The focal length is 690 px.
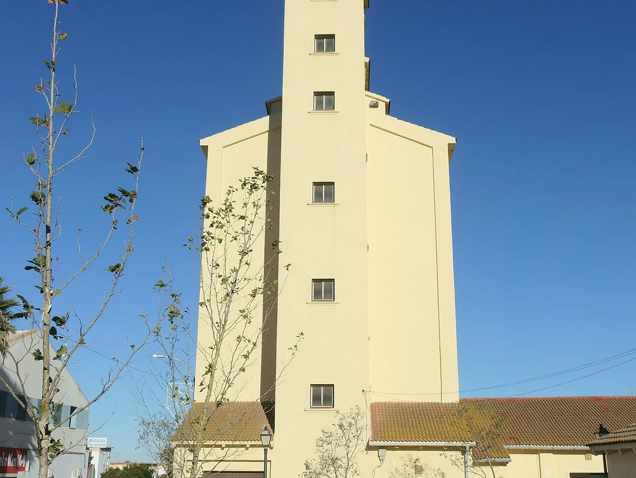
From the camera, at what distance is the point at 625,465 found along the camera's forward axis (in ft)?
49.4

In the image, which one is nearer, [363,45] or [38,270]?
[38,270]

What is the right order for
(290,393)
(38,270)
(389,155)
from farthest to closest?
1. (389,155)
2. (290,393)
3. (38,270)

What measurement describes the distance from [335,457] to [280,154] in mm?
14145

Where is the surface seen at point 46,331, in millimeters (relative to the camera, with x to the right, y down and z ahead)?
(-3090, 1054, 8220)

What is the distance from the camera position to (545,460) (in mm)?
28713

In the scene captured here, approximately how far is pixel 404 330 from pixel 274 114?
479 inches

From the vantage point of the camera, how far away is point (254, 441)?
2683 cm

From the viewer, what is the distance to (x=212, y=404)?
2533 centimetres

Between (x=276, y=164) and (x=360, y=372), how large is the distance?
10937 mm

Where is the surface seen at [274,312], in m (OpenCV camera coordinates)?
(-1.82, 3.09, 29.39)

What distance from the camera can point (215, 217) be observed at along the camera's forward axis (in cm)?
1285

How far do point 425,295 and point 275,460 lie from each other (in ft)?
31.2

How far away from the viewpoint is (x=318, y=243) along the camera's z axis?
28.9 meters

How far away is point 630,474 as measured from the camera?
14781 mm

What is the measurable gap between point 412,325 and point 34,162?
23.3m

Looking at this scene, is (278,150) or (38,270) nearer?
(38,270)

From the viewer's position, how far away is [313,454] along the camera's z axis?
26541 millimetres

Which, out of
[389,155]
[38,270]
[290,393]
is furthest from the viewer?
[389,155]

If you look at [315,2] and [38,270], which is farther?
[315,2]

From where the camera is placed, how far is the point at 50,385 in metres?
8.17

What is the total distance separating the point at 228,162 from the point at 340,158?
610 centimetres

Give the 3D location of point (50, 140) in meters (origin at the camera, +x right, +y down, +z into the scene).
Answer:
(-3.20, -1.19, 8.65)
